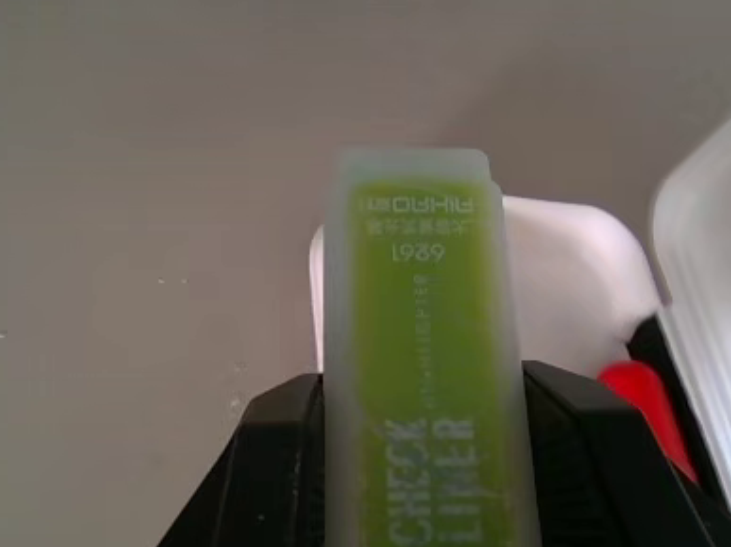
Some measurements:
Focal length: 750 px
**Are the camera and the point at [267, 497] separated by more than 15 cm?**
no

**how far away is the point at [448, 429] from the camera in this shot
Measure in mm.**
Around 80 mm.

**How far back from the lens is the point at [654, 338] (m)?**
Looks like 0.201 m.

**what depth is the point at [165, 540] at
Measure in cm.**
Looks like 6.2 cm.

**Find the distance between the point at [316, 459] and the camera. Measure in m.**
Maybe 0.075 m.

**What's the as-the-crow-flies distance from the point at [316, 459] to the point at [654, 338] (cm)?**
Around 15.1 cm, point to point.

